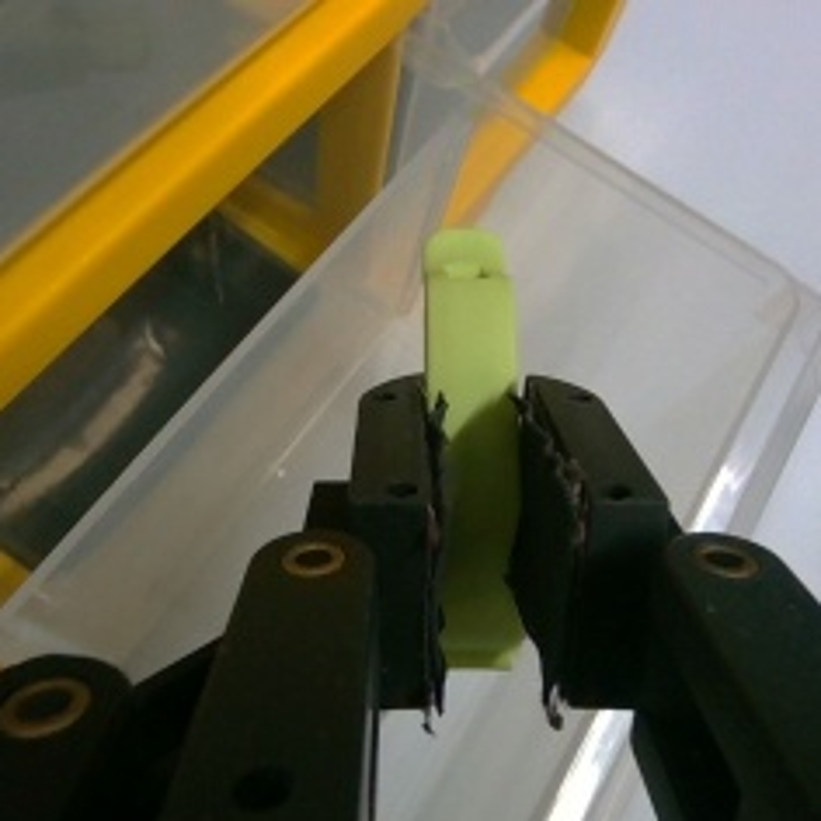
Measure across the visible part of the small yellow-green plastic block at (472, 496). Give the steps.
Real size: about 5.8 cm
Endpoints: (469, 231), (475, 665)
Size in pixels = sqrt((475 - 469)^2 + (665 - 231)^2) = 434 px
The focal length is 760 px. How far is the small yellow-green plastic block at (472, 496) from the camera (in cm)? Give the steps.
Depth = focal length * real size / size in pixels = 760 * 5.8 / 434 = 10.2 cm
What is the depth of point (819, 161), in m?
0.28
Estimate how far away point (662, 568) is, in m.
0.07
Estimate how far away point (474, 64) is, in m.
0.14
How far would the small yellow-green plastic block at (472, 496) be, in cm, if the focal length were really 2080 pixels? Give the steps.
Depth = focal length * real size / size in pixels = 2080 * 5.8 / 434 = 27.8 cm
